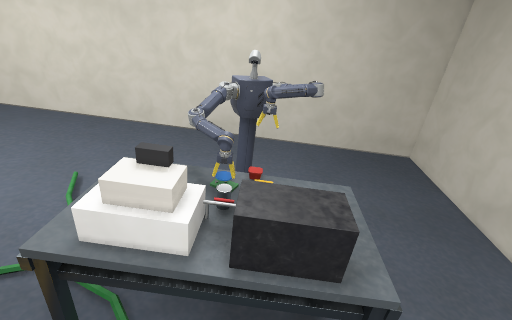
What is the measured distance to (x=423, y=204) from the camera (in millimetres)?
3339

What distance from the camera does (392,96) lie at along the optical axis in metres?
4.232

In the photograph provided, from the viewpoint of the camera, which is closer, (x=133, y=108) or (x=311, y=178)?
(x=311, y=178)

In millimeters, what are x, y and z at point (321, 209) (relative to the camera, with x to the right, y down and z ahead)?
(265, 200, 1096)

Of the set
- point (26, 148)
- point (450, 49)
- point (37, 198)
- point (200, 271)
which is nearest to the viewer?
point (200, 271)

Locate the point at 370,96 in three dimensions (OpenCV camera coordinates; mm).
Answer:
(1798, -997, 4258)

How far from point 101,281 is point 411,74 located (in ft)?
14.899

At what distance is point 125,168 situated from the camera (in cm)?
117.2

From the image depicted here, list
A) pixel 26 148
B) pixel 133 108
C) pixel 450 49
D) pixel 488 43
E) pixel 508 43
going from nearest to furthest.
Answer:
pixel 508 43 → pixel 488 43 → pixel 26 148 → pixel 450 49 → pixel 133 108

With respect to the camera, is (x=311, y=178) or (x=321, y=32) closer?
(x=311, y=178)

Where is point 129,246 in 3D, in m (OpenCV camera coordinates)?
(-0.543, 0.371, 1.164)

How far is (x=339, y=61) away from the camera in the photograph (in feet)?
13.335

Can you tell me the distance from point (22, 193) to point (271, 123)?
333.8cm

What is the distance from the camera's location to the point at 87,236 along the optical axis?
115.6 centimetres

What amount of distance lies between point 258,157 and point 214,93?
212.9cm

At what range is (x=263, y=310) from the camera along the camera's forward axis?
1.885m

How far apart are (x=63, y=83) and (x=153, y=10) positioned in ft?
6.704

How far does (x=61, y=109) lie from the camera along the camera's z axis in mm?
4765

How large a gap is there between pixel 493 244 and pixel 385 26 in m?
2.998

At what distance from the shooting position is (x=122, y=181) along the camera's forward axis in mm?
1083

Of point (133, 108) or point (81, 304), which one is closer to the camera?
point (81, 304)

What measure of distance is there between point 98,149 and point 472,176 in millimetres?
4728

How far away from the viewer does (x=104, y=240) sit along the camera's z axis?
3.802ft
